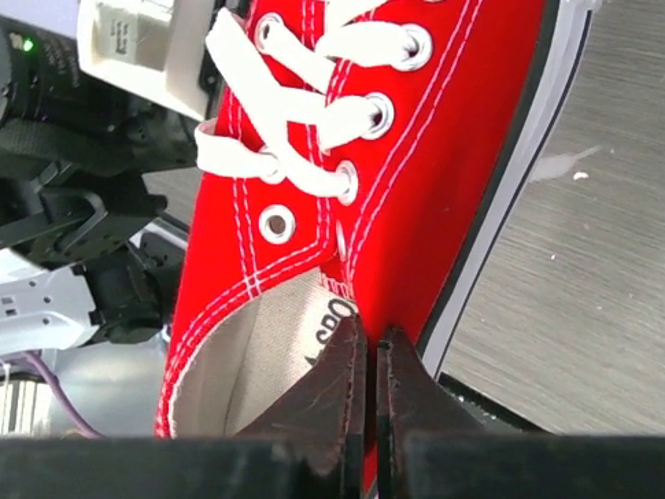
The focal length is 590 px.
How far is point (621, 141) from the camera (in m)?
0.411
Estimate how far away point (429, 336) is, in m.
0.141
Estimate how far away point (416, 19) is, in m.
0.124
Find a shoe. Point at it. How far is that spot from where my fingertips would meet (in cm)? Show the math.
Where the fingertips would meet: pixel (373, 324), depth ≈ 14.9 cm
Shoe: pixel (396, 56), depth ≈ 12.4 cm
Ahead = object depth − fingertip depth = 12.4 − 14.9 = -2.5 cm
Right of the fingertips ≈ 0.5 cm
Down from the fingertips ≈ -5.9 cm
Distance = √(ahead² + right² + down²) = √((-2.5)² + 0.5² + (-5.9)²) = 6.4 cm
